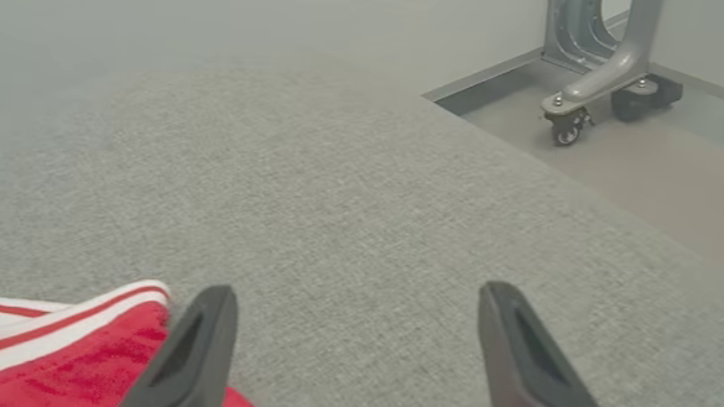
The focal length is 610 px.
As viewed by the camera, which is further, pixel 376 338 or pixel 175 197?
pixel 175 197

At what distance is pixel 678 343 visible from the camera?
0.18 m

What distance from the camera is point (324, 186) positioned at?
0.24m

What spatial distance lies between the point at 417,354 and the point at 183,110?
201 millimetres

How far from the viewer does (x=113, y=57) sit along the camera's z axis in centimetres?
65.1

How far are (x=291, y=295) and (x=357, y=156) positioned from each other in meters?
0.08

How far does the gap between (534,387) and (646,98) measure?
0.97 metres

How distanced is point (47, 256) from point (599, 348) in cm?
19.1

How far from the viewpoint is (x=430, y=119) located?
28.4 cm

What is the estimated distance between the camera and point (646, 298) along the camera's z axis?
19.0cm

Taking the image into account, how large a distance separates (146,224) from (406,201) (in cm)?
10.1

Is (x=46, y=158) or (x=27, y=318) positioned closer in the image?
(x=27, y=318)

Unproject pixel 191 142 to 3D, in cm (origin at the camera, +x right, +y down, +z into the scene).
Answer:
(-8.1, -2.8, 28.7)

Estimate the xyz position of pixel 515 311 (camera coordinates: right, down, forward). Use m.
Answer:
(0.023, 0.017, 0.096)

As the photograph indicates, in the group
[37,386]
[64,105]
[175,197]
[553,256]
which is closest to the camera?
[37,386]

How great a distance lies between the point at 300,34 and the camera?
0.76 m

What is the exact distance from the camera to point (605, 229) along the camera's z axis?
0.22 m

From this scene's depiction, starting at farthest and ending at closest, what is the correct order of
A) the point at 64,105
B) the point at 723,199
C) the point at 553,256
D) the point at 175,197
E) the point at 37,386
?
the point at 723,199
the point at 64,105
the point at 175,197
the point at 553,256
the point at 37,386

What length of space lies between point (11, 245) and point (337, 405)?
15.2cm

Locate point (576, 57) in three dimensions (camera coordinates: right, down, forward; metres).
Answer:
(0.339, -0.233, 0.986)

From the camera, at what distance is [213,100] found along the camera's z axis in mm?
324

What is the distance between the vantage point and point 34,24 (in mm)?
594

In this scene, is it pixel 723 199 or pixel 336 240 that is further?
pixel 723 199
